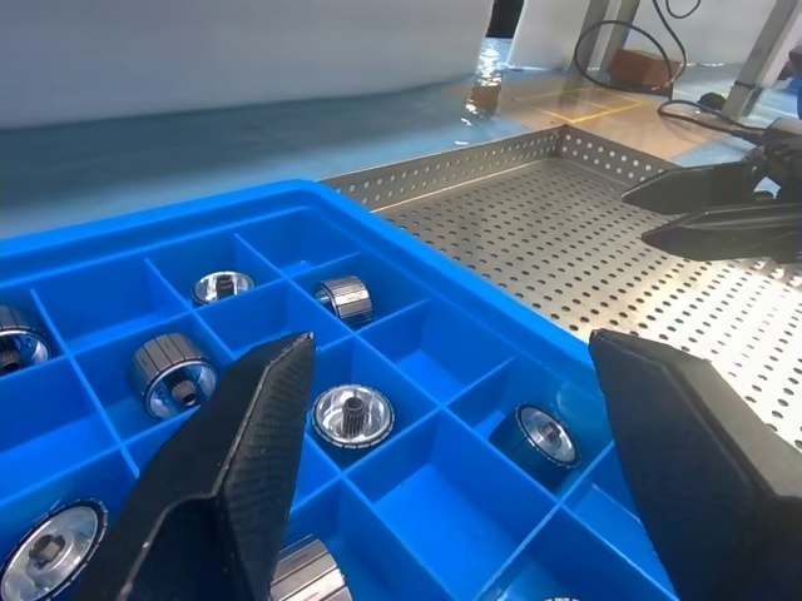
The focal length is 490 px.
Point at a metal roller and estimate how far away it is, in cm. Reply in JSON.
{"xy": [171, 374], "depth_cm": 20.9}
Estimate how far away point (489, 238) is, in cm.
42.2
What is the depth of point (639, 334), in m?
0.330
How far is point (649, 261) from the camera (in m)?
0.420
